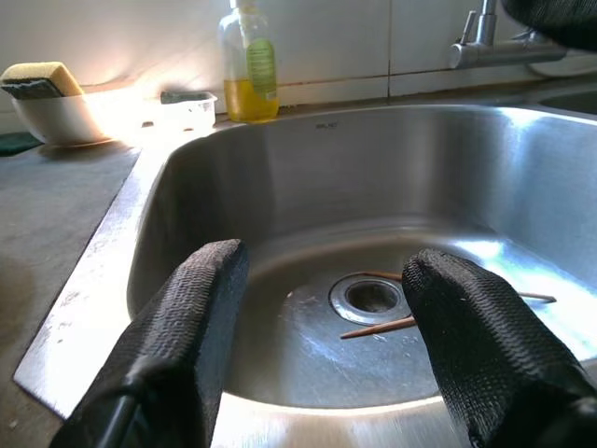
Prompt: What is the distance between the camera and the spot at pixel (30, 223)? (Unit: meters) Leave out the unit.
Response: 0.247

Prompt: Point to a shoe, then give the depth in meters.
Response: No shoe in view

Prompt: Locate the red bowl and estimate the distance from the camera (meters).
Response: Not visible

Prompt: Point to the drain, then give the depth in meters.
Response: (370, 297), 0.493 meters

